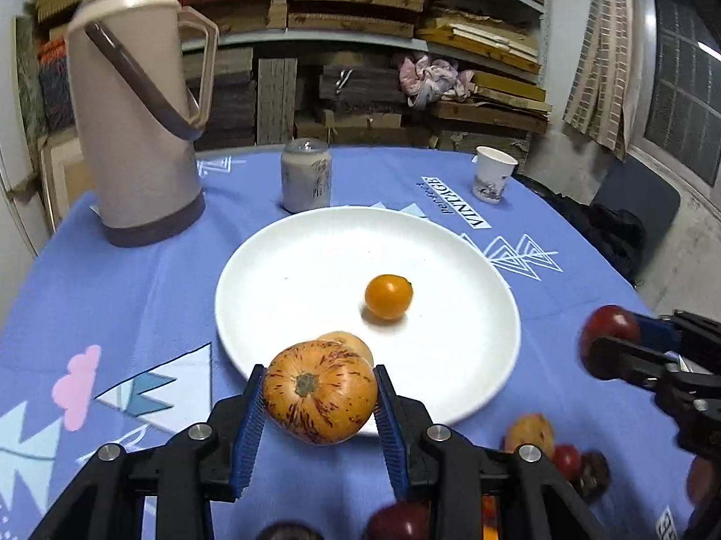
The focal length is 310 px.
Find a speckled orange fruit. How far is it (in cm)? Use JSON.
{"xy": [319, 398], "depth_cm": 9.4}
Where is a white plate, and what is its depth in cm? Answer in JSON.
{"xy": [299, 273], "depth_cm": 30.3}
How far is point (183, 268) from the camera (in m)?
0.317
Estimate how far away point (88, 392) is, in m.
0.200
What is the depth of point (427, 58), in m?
1.051
